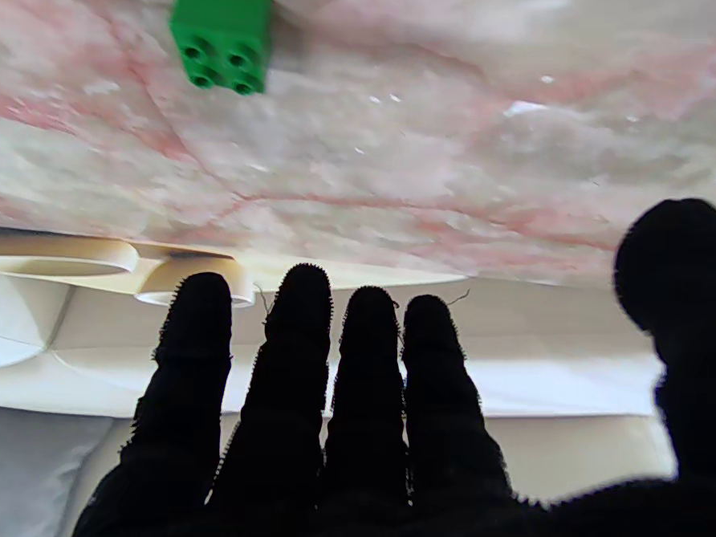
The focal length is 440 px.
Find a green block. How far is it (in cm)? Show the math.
Location: (221, 16)
Edges: (171, 30), (269, 48)
Apparent size = sqrt((269 - 171)**2 + (48 - 30)**2) = 100 px
True size ~ 3.6 cm
Depth = focal length * true size / apparent size = 440 * 3.6 / 100 = 15.8 cm
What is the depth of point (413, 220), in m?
0.346
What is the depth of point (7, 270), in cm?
50.2
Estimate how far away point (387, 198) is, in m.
0.314
